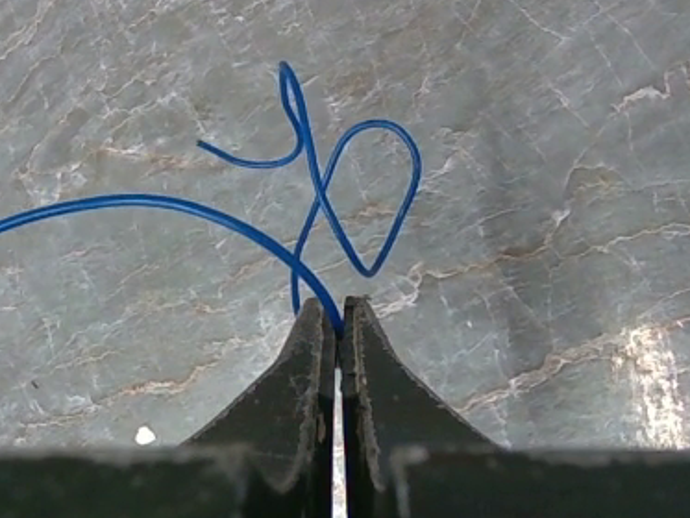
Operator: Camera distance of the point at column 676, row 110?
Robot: 20.9 cm.
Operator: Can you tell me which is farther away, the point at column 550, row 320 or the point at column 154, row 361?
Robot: The point at column 154, row 361.
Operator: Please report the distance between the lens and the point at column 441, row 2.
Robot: 23.1 cm.
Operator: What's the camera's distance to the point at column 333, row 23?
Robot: 24.1 cm.
